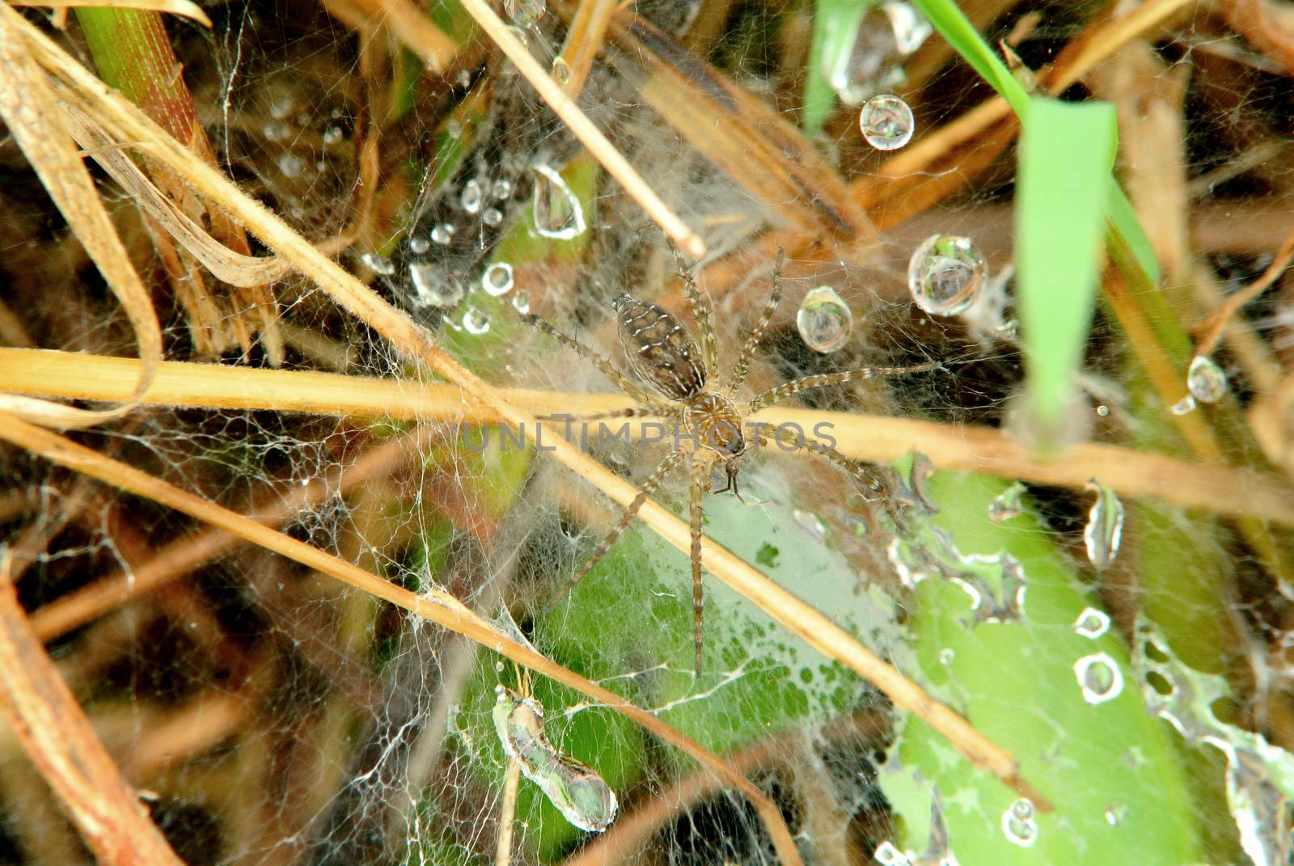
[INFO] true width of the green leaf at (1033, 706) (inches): 0.6
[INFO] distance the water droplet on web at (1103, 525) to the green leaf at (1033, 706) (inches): 0.4
